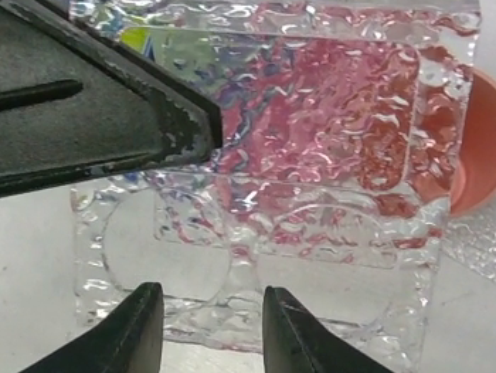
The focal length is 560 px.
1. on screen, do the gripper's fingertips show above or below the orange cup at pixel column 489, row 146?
In the photo, the gripper's fingertips are below the orange cup at pixel column 489, row 146.
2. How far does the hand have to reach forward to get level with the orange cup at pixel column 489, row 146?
6.5 inches along the approach axis.
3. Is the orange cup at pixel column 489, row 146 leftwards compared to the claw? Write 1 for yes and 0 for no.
0
